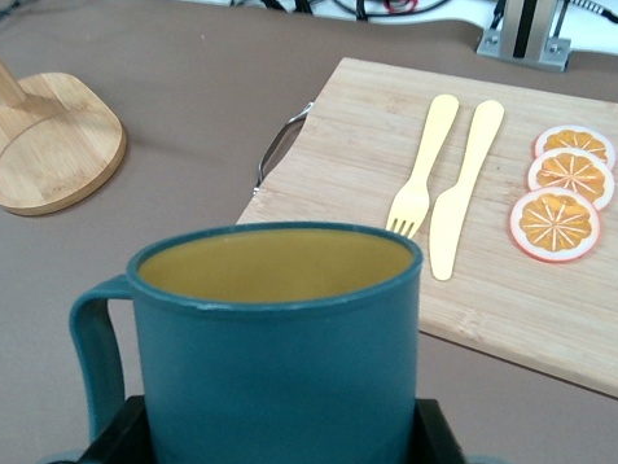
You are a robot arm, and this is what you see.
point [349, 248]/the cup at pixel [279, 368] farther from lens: Point [349, 248]
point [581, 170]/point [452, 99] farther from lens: Point [452, 99]
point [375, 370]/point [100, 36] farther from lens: Point [100, 36]
